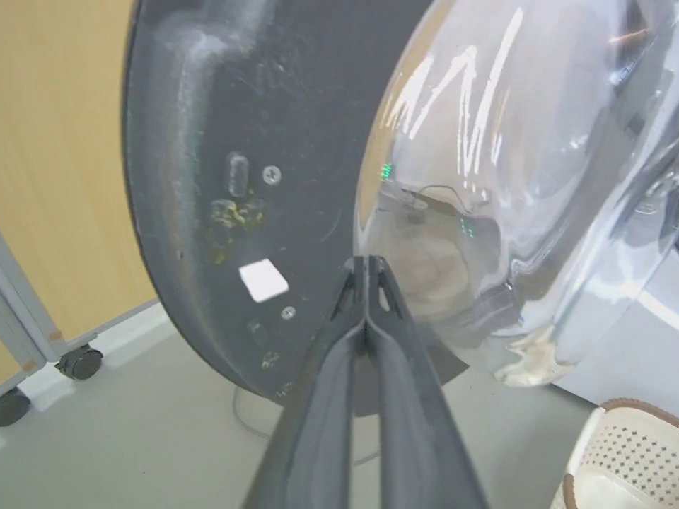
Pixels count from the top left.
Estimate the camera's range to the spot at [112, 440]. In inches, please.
about 24.3 inches
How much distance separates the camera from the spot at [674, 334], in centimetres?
about 42.8 centimetres
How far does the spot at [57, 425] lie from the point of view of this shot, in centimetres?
about 65.5 centimetres
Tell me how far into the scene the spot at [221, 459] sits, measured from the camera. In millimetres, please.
about 571 millimetres
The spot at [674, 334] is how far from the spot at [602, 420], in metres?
about 0.158 metres
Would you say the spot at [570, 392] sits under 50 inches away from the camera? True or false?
true
